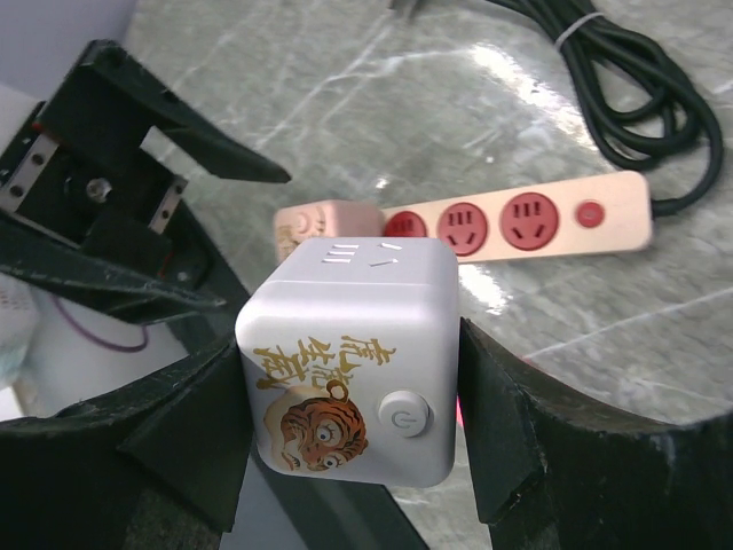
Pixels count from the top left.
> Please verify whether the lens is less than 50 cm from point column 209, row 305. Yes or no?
Yes.
